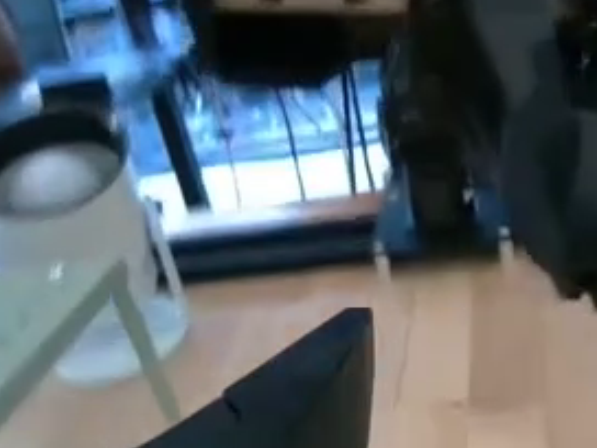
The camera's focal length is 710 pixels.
**From the camera, how far is the spot at pixel 141,117? Answer in millimeters. A rough figure will do. Answer in JSON.**
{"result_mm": 2478}

**From the camera, how far is the spot at pixel 277,343? Answer in millimeters. A rough figure will do. Answer in JSON.**
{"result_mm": 554}

**From the camera, how far is the spot at pixel 462,5? Answer in millimeters. A rough figure will do. Answer in JSON.**
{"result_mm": 150}

